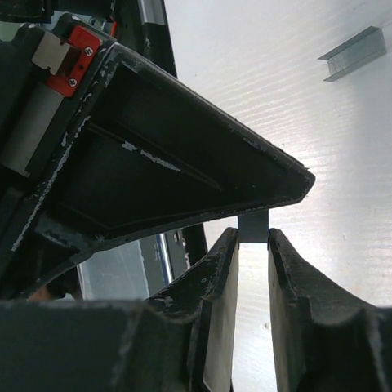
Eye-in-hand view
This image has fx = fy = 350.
Please report the distance between the lens and the surface at (39, 249). (in meters) Just the number.
0.126
Tell me if the surface at (333, 118) is beyond 0.1 meters from the camera.
Yes
Compare the surface at (303, 203) with the surface at (230, 129): which one is closer to the camera?
surface at (230, 129)
I want to know how far the surface at (120, 58) is from the camera. (in meters) Just the number.
0.106
Figure out the depth difference between the surface at (126, 246) and the closer surface at (299, 156)
(in meters) Just the number.
0.305
